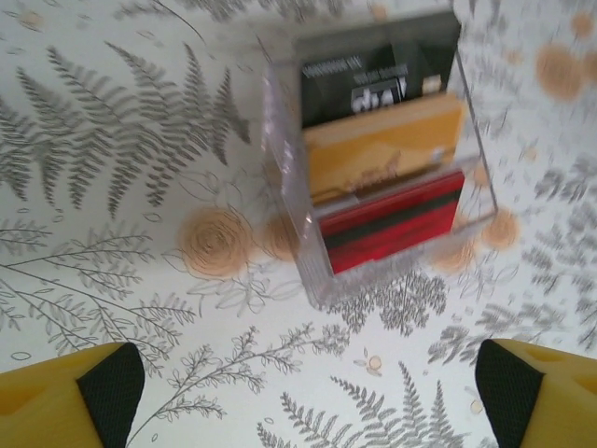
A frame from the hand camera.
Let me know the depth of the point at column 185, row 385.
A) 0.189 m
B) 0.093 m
A
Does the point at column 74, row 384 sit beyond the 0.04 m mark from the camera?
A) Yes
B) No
A
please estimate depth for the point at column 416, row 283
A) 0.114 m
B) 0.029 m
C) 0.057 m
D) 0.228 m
D
